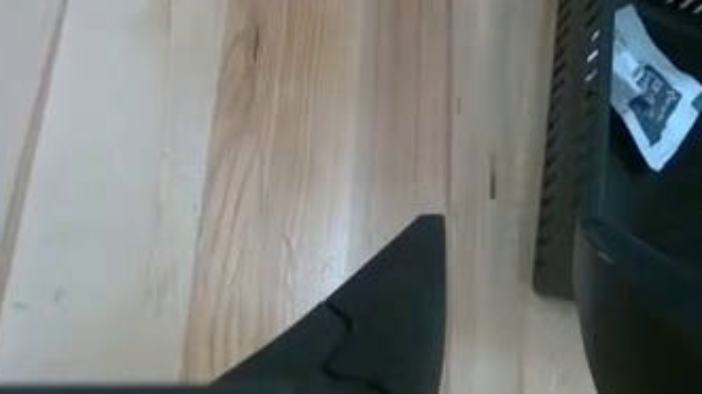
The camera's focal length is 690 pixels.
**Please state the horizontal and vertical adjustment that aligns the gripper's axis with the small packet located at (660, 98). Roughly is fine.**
Right by 0.07 m, down by 0.03 m.

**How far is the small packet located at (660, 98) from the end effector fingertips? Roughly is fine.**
0.18 m.

